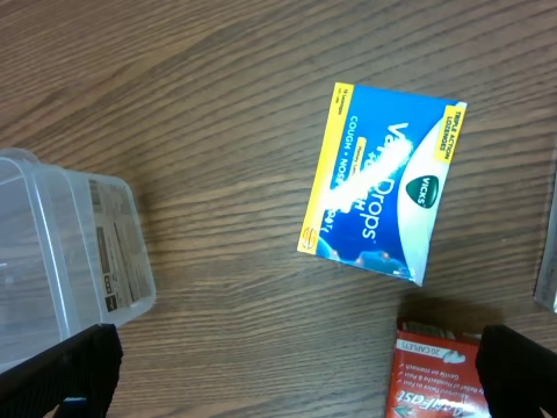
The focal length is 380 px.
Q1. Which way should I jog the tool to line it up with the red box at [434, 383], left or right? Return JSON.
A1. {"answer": "right"}

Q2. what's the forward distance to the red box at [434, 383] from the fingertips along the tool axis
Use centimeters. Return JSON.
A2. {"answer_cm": 8.8}

